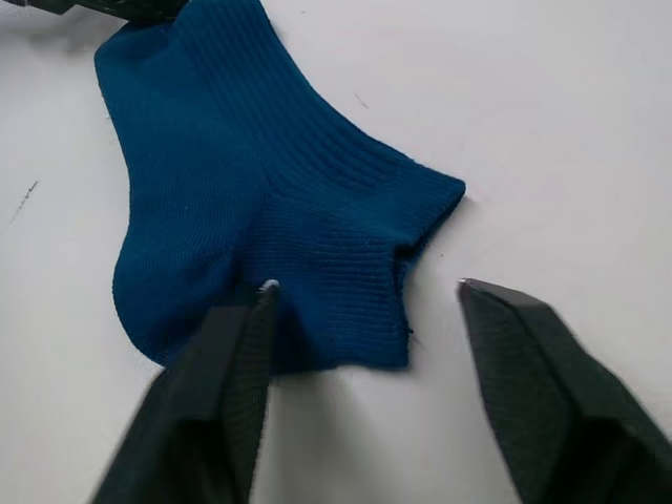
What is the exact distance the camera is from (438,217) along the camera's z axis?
0.382 feet

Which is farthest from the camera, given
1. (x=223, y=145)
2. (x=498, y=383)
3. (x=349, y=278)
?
(x=223, y=145)

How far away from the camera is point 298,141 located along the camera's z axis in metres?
0.139

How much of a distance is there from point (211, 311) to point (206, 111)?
99 mm

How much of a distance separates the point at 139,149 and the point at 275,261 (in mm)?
70

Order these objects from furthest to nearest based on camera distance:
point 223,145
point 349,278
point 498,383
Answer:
point 223,145 → point 349,278 → point 498,383

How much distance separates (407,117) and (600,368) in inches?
3.78

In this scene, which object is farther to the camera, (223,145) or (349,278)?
(223,145)

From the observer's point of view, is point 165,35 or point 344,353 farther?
point 165,35

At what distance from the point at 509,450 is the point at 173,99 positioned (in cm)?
15.7

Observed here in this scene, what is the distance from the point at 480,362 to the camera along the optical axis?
0.299ft

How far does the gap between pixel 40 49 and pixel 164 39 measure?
3.91 inches

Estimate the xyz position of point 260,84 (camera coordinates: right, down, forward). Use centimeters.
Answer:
(-2.8, -6.2, 15.4)

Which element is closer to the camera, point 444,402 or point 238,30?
point 444,402

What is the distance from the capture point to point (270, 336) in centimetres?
9.5

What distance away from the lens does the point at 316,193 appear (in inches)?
4.88

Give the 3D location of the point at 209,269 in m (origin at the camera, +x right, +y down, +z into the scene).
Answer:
(-0.033, 0.005, 0.109)

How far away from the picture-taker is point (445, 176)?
12.1cm

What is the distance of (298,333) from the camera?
0.347 ft

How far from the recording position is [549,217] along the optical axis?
11.2 centimetres

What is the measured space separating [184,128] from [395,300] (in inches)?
3.81

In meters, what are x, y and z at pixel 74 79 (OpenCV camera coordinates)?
(-0.123, -0.081, 0.191)

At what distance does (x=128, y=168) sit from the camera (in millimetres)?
138
